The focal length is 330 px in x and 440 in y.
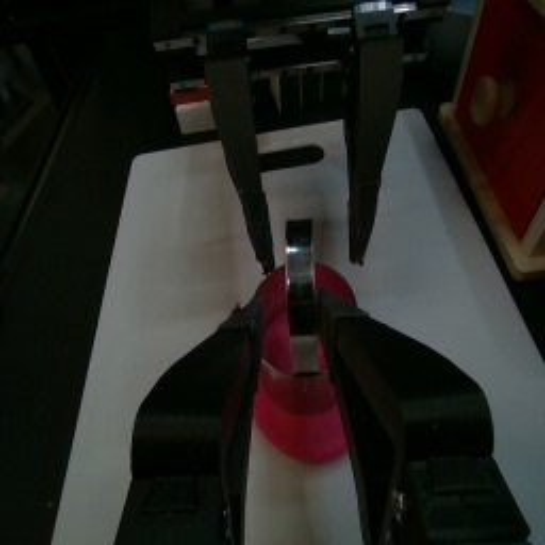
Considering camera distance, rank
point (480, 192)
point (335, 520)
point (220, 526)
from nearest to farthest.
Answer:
point (220, 526)
point (335, 520)
point (480, 192)

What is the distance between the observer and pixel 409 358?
0.282ft

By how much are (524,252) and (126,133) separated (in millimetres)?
367

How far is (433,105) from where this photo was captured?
12.91 inches

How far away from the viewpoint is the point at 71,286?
0.258 m

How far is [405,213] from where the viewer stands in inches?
10.42

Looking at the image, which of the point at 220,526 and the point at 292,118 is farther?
the point at 292,118

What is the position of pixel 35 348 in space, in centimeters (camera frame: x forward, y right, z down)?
(23.4, -16.8, 4.0)

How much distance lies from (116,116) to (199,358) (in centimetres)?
35.3

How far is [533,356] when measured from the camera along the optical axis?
0.659 ft

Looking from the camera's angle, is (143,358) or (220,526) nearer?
(220,526)

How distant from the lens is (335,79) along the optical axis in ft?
1.062

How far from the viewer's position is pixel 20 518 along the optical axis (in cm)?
18.2

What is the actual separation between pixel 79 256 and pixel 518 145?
1.084 feet

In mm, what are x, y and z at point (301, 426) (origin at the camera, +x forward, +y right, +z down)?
(179, 16, 62)

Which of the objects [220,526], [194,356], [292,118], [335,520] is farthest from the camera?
[292,118]

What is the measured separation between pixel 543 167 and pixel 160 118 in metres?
0.339

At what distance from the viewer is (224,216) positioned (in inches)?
11.06

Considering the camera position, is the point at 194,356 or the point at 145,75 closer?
the point at 194,356

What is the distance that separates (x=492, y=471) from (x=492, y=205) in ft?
0.727

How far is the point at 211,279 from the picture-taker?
0.819 ft

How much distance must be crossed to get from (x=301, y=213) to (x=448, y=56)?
191mm

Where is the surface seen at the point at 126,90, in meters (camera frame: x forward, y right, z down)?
(0.399, -0.176, -0.165)
